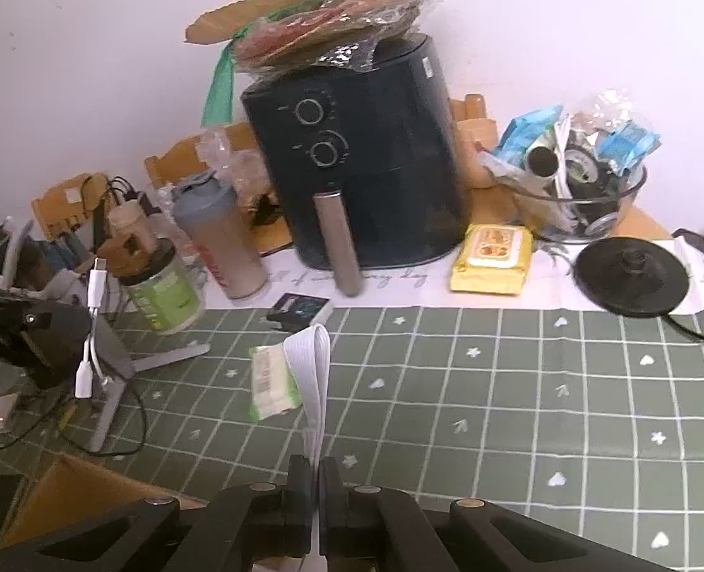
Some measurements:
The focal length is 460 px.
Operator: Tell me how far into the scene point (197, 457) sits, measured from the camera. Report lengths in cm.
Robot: Approx. 47.1 centimeters.
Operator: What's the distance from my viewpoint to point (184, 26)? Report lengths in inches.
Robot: Approx. 35.3 inches.
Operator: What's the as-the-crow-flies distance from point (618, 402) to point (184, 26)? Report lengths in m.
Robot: Approx. 1.050 meters.
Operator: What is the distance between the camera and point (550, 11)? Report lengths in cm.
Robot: Approx. 65.0 centimeters.
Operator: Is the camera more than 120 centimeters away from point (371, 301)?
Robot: No.
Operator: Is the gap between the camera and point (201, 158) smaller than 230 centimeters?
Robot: Yes.
